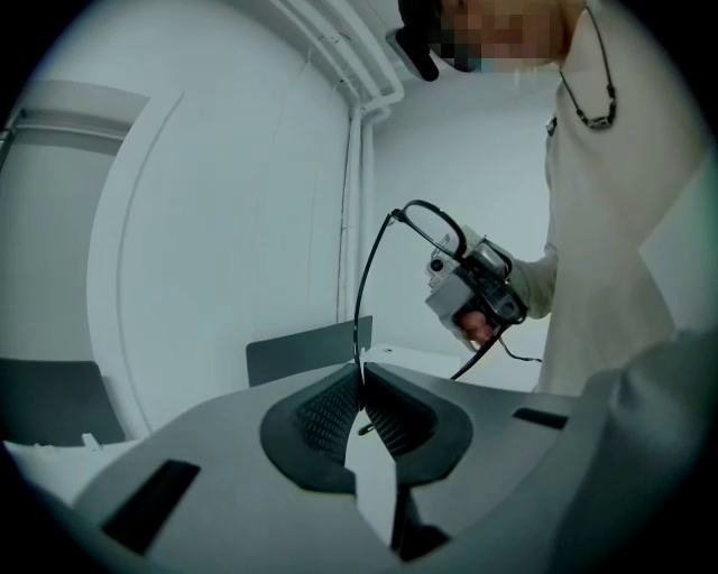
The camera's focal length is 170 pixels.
I need to know: is the spot at <412, 259> nearer the camera than the spot at <227, 376> is? No.
Now find how far the spot at <414, 265> is from the spot at <252, 249>. Answer in m. No need to be exact. Number only. 0.87
Quick one: depth of the spot at <396, 344>? Answer in m. No need to be exact. Number only. 1.07
Depth of the spot at <324, 132> from the viewer? Answer in m. No need to be exact. Number only. 0.89
